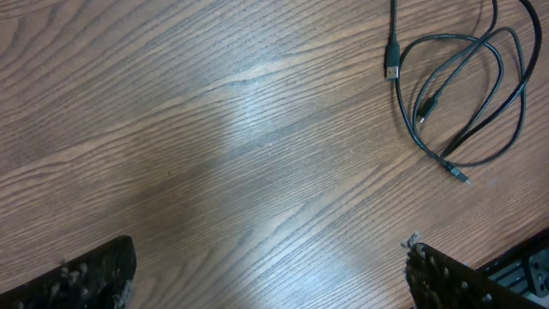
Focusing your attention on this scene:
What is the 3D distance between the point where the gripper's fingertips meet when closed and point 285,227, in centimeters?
23.8

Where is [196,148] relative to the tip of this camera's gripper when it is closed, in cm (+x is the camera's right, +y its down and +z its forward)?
(-8.3, -4.0, 20.2)

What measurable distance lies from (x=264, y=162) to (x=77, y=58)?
8.29 inches

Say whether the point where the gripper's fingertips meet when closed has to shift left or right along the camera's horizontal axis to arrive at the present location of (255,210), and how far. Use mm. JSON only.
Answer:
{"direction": "left", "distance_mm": 22}

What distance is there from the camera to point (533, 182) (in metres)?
0.391

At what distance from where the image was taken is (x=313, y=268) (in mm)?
341

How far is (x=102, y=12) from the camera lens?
26.5cm

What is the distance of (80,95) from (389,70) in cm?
33.0

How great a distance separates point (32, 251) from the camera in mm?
279

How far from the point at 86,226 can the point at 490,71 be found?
0.510m

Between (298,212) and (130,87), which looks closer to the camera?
(130,87)

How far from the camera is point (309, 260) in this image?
339 millimetres

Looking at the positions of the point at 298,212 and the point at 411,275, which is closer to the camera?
the point at 411,275

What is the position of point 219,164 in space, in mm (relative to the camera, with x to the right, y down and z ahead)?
(-61, 10, 304)

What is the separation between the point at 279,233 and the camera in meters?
0.327

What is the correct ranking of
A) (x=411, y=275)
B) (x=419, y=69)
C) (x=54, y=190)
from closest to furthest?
1. (x=411, y=275)
2. (x=54, y=190)
3. (x=419, y=69)

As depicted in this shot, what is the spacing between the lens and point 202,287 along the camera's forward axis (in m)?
0.317

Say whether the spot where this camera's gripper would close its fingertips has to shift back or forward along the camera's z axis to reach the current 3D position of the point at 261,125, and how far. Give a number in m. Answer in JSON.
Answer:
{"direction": "forward", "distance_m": 0.212}

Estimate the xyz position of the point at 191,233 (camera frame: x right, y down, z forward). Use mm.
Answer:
(-93, 86, 307)

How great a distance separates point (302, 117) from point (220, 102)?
9.2cm

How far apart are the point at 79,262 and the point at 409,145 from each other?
352 mm

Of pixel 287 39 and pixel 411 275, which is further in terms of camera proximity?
pixel 287 39

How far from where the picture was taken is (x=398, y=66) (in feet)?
1.051

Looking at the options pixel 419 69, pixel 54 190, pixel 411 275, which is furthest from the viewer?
pixel 419 69

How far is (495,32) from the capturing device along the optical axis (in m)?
0.342

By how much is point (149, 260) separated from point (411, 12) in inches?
16.13

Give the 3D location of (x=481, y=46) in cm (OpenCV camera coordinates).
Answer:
(26.0, -13.6, 34.8)
